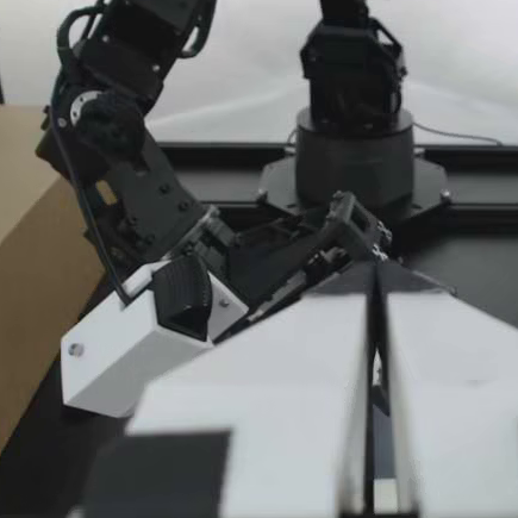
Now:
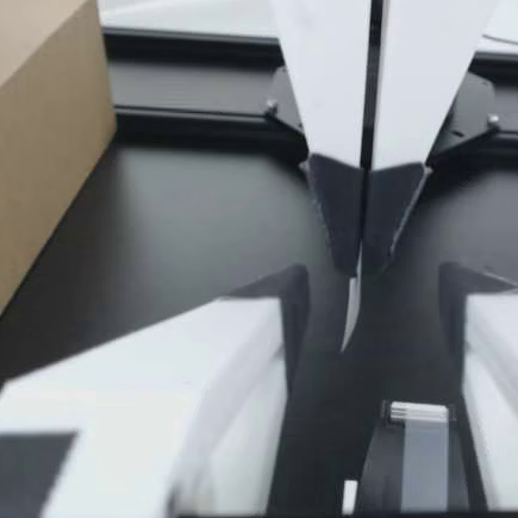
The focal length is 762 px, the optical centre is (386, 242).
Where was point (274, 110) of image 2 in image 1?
[265, 196]
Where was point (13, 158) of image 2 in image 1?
[63, 237]
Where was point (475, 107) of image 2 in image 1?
[431, 188]
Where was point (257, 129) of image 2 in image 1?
[252, 212]
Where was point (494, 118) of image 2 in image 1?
[446, 193]
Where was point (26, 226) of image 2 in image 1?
[71, 294]
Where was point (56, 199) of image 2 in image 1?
[90, 274]
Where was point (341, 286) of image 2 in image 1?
hidden
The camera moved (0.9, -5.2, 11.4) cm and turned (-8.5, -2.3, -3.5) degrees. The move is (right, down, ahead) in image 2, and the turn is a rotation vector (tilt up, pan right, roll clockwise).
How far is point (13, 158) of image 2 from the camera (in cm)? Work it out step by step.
In image 1: (63, 237)
Lens distortion: small
Corrected for the turn = (63, 237) rotated by (8.5, 2.3, 3.5) degrees = (99, 105)
Parallax in x = 99 - 13 = 86 px
Pixels from centre = 99 - 386 = -287 px
Depth = (focal length * move right - pixels from centre * move ahead) / parallax = (762 * 0.9 - (-287) * 11.4) / 86 = (685.8 - (-3271.8)) / 86 = 3957.6 / 86 = 46.0 cm
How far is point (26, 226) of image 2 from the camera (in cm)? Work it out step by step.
In image 1: (71, 294)
Lens distortion: small
Corrected for the turn = (71, 294) rotated by (8.5, 2.3, 3.5) degrees = (106, 163)
Parallax in x = 106 - 26 = 80 px
Pixels from centre = 106 - 386 = -280 px
Depth = (focal length * move right - pixels from centre * move ahead) / parallax = (762 * 0.9 - (-280) * 11.4) / 80 = (685.8 - (-3192)) / 80 = 3877.8 / 80 = 48.5 cm
